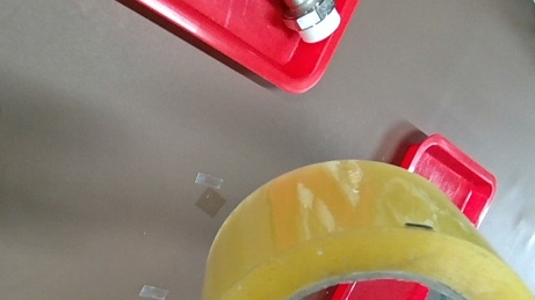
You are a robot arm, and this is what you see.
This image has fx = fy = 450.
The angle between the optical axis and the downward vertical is 40 degrees.
